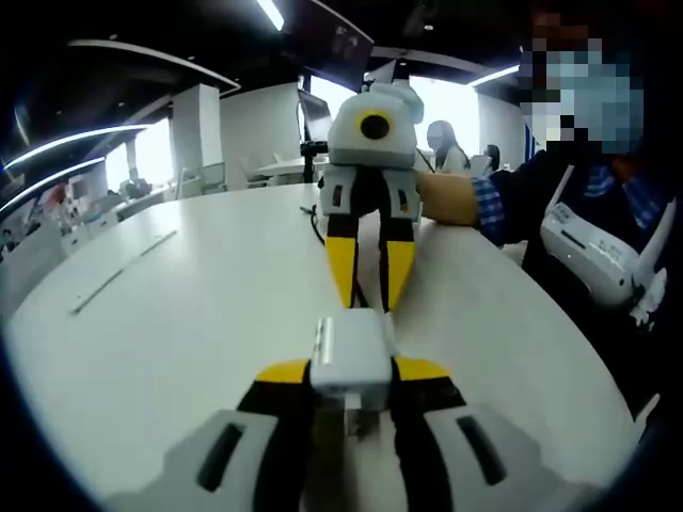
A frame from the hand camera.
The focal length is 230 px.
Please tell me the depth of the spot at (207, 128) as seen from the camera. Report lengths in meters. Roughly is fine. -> 3.25 meters.
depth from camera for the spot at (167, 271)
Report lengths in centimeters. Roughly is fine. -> 23 centimeters.
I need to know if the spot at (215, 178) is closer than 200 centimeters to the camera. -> No.
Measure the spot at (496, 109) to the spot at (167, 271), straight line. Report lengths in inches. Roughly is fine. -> 243 inches.
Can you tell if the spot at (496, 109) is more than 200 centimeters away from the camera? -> Yes.
